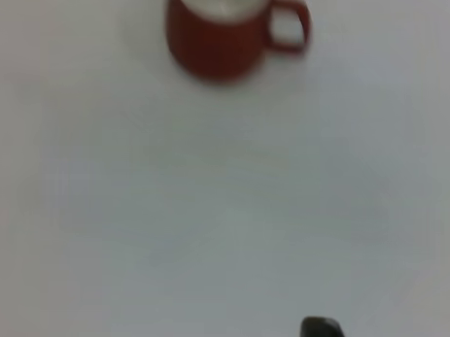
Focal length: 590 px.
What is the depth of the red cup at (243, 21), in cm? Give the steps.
True span ≈ 11.8 cm
Edges: (165, 21), (310, 21)
Span in pixels = 310 - 165 = 145 px
Distance = focal length × true span / span in pixels = 590 × 11.8 / 145 = 48.0 cm
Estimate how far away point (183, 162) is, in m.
0.483
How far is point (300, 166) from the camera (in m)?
0.487
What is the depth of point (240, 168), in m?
0.483
